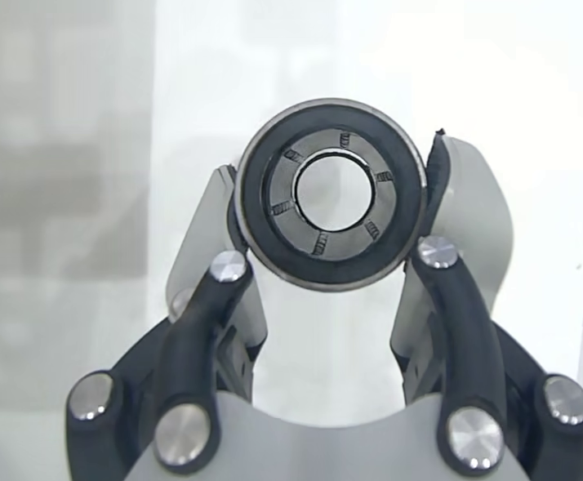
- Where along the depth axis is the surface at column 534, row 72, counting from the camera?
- 178 millimeters
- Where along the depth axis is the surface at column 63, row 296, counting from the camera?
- 207 millimeters
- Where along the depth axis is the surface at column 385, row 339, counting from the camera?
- 213 millimeters
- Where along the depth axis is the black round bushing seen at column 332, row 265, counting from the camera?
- 104 millimeters
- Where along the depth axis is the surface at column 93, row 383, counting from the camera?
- 83 millimeters
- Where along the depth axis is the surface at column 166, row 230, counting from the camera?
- 200 millimeters
